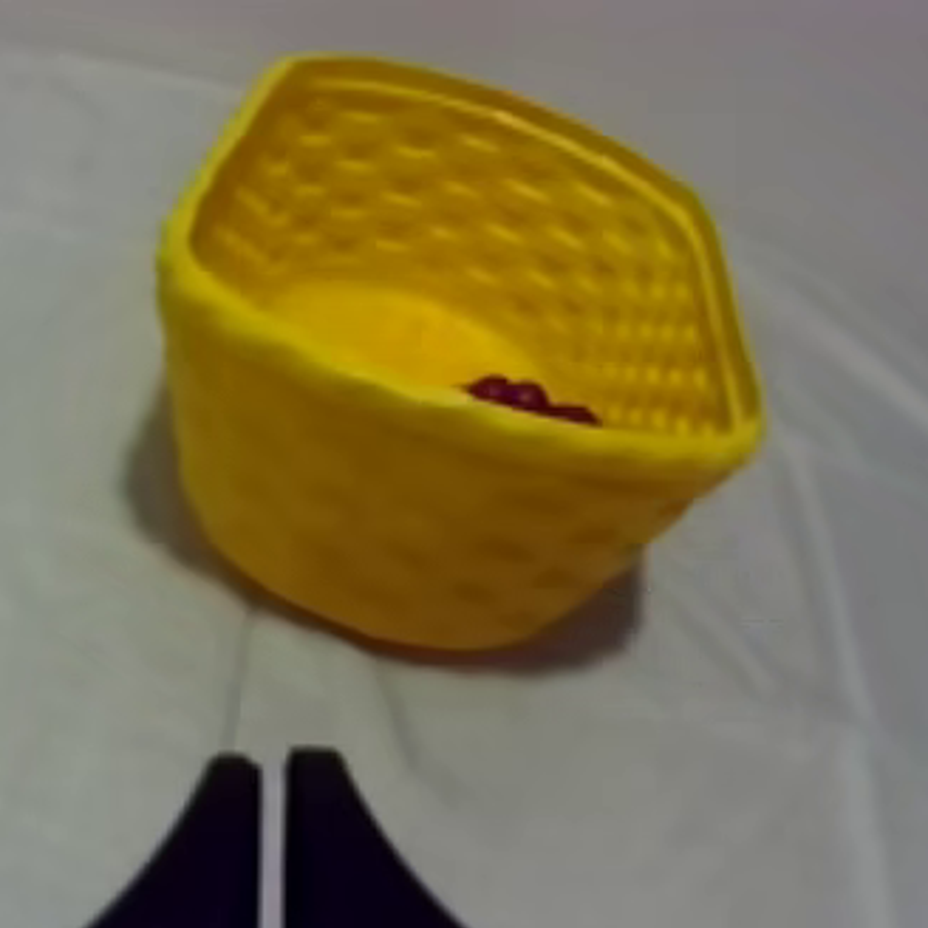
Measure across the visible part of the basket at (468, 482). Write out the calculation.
Actual size ≈ 16.2 cm
Opposite edges: (167, 218), (691, 504)
Size in the image = sqrt((691 - 167)^2 + (504 - 218)^2) = 597 px
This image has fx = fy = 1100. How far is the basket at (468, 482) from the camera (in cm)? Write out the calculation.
Distance = focal length * actual size / size in the image = 1100 * 16.2 / 597 = 29.8 cm
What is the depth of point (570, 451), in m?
0.26
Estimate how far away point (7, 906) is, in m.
0.26
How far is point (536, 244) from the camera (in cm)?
44.4
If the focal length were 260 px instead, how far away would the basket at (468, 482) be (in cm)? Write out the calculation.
Distance = focal length * actual size / size in the image = 260 * 16.2 / 597 = 7.1 cm
